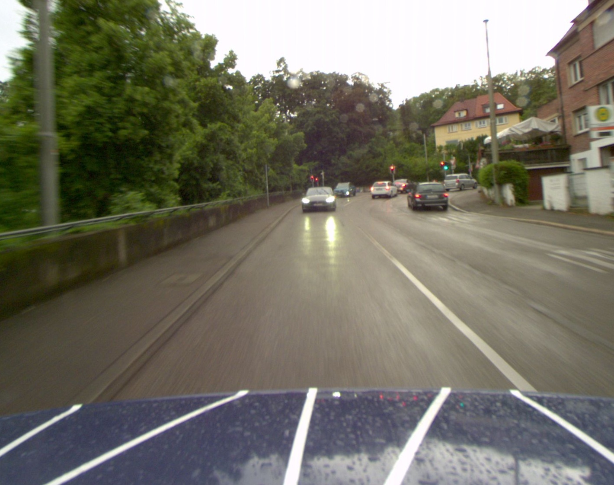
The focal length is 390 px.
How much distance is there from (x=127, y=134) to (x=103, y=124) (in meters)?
0.57

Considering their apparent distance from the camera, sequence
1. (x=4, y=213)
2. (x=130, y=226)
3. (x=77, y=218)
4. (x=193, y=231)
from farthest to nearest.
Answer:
1. (x=193, y=231)
2. (x=77, y=218)
3. (x=130, y=226)
4. (x=4, y=213)

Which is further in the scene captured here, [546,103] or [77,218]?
[546,103]

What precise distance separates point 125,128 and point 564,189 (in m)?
14.4

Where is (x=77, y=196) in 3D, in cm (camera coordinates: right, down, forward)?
(-616, -129, 1060)

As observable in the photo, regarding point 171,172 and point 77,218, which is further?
point 171,172

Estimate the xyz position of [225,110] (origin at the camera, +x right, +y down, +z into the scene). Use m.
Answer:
(-3.99, -6.53, 18.78)

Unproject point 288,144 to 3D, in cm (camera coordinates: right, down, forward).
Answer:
(-175, -959, 3712)

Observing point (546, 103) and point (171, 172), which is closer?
point (171, 172)

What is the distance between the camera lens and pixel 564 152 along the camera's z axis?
22.7m

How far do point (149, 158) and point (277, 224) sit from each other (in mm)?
6359

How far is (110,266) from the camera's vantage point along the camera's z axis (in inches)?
272

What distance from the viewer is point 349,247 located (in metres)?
10.2

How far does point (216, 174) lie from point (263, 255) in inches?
399

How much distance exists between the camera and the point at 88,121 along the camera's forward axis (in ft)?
28.6

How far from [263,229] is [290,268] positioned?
631 centimetres

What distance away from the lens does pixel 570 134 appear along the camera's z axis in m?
22.3

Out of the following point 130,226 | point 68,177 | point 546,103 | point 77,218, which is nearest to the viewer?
point 130,226

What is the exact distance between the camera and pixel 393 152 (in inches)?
2749

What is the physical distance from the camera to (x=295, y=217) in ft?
66.9

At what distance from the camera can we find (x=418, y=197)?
1927 cm

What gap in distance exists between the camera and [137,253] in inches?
316

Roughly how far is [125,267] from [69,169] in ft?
12.1
